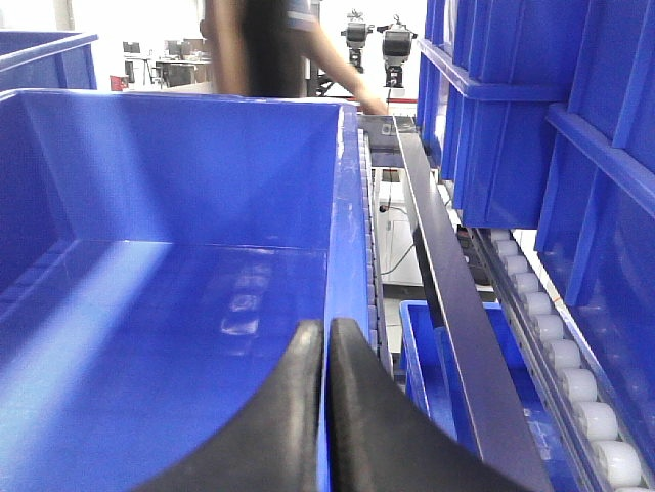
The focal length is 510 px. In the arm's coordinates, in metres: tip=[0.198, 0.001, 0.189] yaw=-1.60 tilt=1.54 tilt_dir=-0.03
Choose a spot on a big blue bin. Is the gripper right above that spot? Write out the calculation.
Big blue bin: pixel (597, 226)
Going straight down, the gripper lands: below the image
Gap right in the image ≈ 0.242 m
Gap up in the image ≈ 0.309 m
Image right, in the arm's axes = (cos(yaw), sin(yaw)) = (cos(-1.60), sin(-1.60)) = (-0.029, -1.000)
Image up, in the arm's axes = (-sin(yaw), cos(yaw)) = (1.000, -0.029)
Move = gap right × image right + gap up × image up = 0.242 × (-0.029, -1.000) + 0.309 × (1.000, -0.029) = (0.302, -0.251) m
New position = tip + move = (0.198, 0.001) + (0.302, -0.251) = (0.500, -0.250) m
Length of the move = √(0.302² + (-0.251)²) = 0.393 m
Lined up (within 0.02 m)? 0.393 ≥ 0.02, so no
